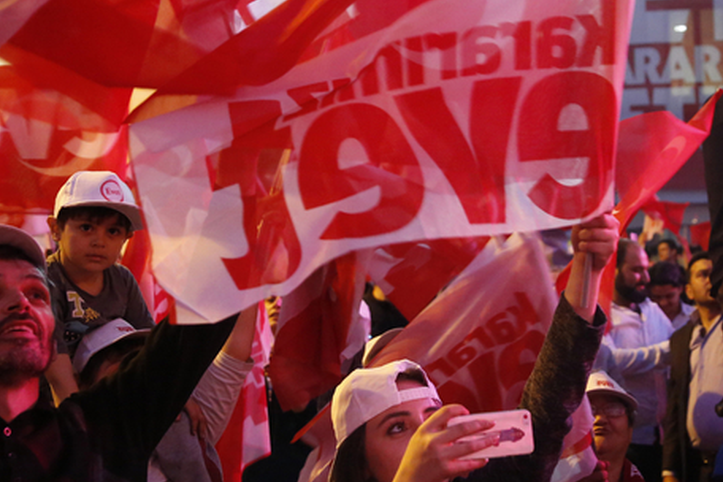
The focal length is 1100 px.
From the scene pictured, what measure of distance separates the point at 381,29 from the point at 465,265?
982 mm

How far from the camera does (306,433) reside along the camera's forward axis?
3.41 metres

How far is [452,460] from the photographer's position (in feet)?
7.39

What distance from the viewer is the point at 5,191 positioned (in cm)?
326

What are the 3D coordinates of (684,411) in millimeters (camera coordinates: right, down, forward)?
(1679, 888, 5648)

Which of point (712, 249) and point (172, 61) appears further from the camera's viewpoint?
point (712, 249)

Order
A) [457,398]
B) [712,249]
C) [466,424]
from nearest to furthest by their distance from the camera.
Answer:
[466,424], [457,398], [712,249]

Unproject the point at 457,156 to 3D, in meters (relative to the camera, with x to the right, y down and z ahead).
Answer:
(0.24, -0.21, 2.69)

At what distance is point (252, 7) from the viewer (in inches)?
124

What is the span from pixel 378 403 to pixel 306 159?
62cm

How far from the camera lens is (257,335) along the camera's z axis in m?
3.73

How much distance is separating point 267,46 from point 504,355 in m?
1.19

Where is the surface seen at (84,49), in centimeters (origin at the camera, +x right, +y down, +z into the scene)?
(-65, -45, 266)

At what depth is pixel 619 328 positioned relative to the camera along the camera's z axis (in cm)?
707

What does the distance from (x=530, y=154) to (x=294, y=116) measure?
1.92 feet

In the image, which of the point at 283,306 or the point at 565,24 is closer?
the point at 565,24

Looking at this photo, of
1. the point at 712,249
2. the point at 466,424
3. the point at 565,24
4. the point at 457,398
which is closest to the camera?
the point at 466,424

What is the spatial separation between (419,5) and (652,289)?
605cm

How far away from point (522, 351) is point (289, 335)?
2.29 feet

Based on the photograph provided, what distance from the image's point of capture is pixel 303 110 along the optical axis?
2.72 metres

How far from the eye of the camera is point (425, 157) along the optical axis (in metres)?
2.70

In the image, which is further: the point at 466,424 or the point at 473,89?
the point at 473,89

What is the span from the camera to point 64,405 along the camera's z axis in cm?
257
